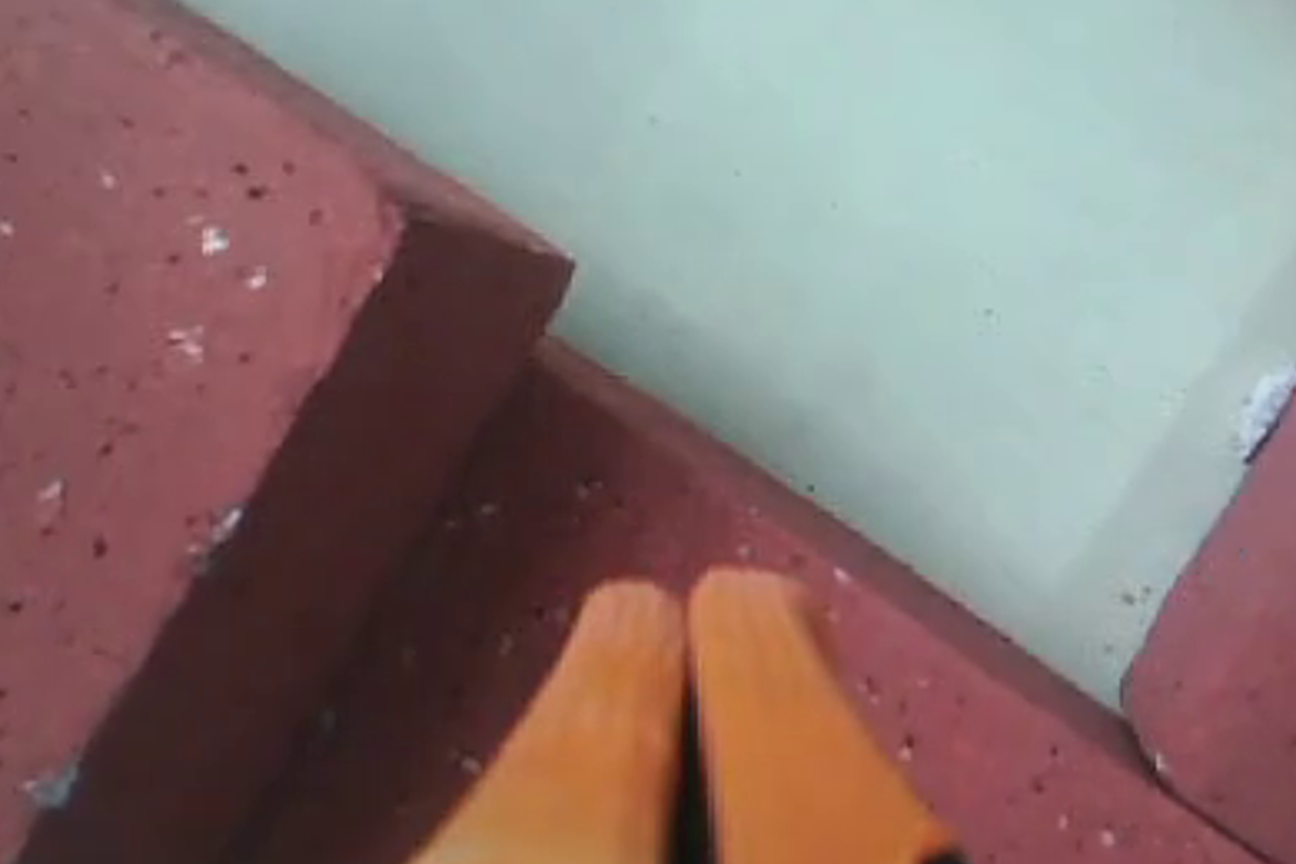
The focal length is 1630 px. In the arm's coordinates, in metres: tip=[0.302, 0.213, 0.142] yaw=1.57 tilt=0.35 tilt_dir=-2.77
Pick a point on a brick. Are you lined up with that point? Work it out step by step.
Brick: pixel (31, 287)
Going straight down, the gripper lands at: (803, 437)
Offset right in the picture ≈ -0.079 m
Offset up in the picture ≈ 0.027 m
Picture right, in the arm's axes = (cos(yaw), sin(yaw)) = (cos(1.57), sin(1.57)) = (0.001, 1.000)
Picture up, in the arm's axes = (-sin(yaw), cos(yaw)) = (-1.000, 0.001)
Move = offset right × picture right + offset up × picture up = -0.079 × (0.001, 1.000) + 0.027 × (-1.000, 0.001) = (-0.027, -0.079) m
New position = tip + move = (0.302, 0.213) + (-0.027, -0.079) = (0.275, 0.134) m
Length of the move = √((-0.027)² + (-0.079)²) = 0.083 m
Lined up (within 0.02 m)? 0.083 ≥ 0.02, so no
